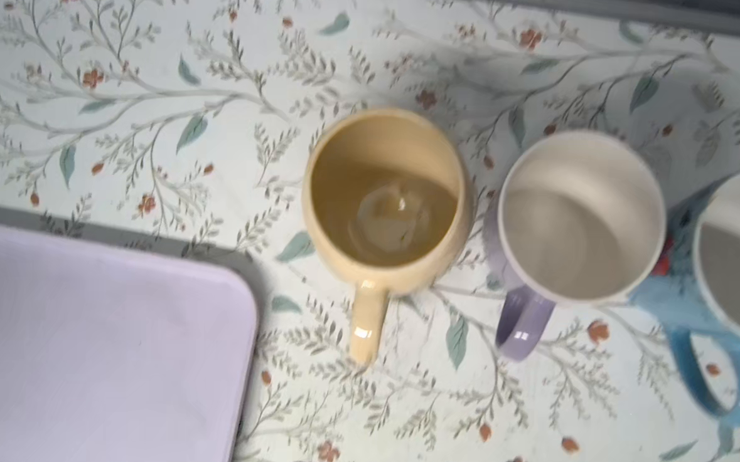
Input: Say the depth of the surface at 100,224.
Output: About 33.1 cm
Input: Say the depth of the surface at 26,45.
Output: About 36.2 cm
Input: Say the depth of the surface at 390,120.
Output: About 23.1 cm
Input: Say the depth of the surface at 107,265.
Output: About 32.1 cm
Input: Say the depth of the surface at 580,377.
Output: About 27.5 cm
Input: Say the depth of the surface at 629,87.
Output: About 30.6 cm
